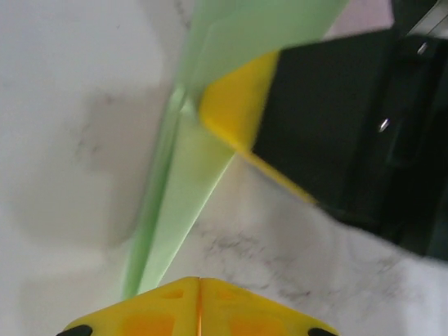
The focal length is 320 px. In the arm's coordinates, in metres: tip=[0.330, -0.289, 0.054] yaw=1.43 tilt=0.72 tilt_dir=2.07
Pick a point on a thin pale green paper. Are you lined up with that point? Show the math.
Thin pale green paper: at (234, 32)
Spot straight below the gripper: (140, 257)
Error right in the image ≈ 0.047 m
Error up in the image ≈ 0.098 m
Image right, in the arm's axes = (cos(yaw), sin(yaw)) = (cos(1.43), sin(1.43)) = (0.140, 0.990)
Image up, in the arm's axes = (-sin(yaw), cos(yaw)) = (-0.990, 0.140)
Move = error right · image right + error up · image up = 0.047 · (0.140, 0.990) + 0.098 · (-0.990, 0.140) = (-0.090, 0.060) m
Target = tip + move = (0.330, -0.289) + (-0.090, 0.060) = (0.240, -0.229) m
Length of the move = √((-0.090)² + 0.060²) = 0.108 m
Lined up (within 0.02 m)? 0.108 ≥ 0.02, so no
